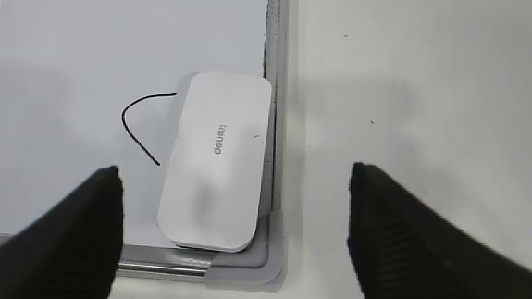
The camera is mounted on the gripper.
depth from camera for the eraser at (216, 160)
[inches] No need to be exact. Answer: Roughly 12 in from the viewpoint.
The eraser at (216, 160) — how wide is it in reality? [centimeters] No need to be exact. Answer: I'd say 6 cm.
